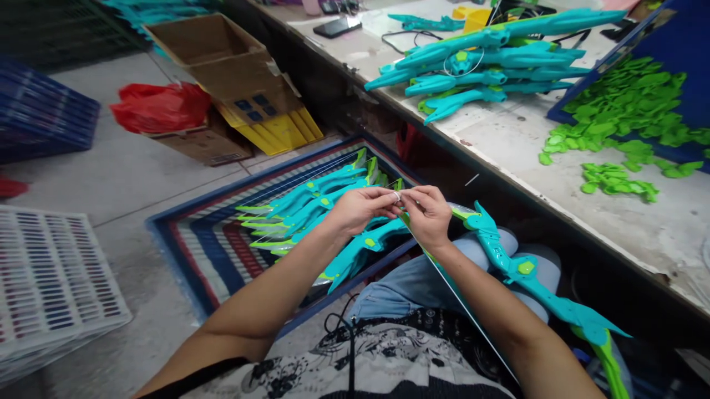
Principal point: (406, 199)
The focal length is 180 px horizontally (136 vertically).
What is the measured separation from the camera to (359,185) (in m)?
0.71

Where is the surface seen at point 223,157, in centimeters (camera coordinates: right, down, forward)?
(-105.5, -32.3, 101.6)

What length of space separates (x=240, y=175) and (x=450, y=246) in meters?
1.40

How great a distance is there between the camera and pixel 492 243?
1.299 ft

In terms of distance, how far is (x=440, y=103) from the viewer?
40.2 cm

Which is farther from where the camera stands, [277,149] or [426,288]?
[277,149]

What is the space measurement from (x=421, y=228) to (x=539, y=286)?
0.33 metres

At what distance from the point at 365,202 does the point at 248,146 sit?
129.0 cm

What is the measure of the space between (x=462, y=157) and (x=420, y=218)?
0.912 feet

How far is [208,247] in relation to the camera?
25.09 inches

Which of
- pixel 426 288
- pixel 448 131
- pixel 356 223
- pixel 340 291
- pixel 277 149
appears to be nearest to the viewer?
pixel 356 223

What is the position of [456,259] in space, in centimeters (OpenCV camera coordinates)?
(7.2, 11.3, 25.2)

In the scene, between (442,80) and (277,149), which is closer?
(442,80)

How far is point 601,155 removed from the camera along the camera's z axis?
1.382 ft

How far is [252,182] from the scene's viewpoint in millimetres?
649

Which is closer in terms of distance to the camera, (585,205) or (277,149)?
(585,205)

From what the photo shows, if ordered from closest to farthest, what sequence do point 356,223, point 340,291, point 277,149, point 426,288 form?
point 356,223, point 426,288, point 340,291, point 277,149

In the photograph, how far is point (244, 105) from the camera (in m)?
0.75

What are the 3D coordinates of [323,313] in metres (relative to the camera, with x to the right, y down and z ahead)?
(-0.375, 0.677, 0.798)

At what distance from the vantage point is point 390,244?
767 mm

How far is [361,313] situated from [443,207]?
1.092ft

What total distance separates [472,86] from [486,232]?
1.624 ft

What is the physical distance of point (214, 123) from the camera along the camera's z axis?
2.792ft
